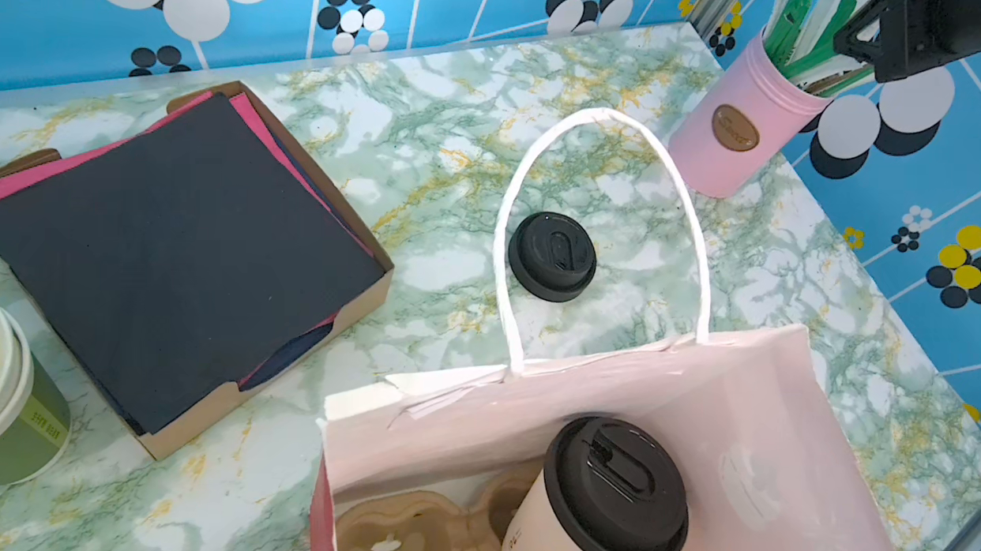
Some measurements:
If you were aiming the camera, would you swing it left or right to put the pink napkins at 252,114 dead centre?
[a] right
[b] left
[b] left
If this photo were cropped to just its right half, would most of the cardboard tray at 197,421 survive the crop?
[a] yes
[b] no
[b] no
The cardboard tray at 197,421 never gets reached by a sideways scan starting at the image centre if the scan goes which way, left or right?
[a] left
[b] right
[b] right
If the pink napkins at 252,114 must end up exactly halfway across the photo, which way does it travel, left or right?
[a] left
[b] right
[b] right
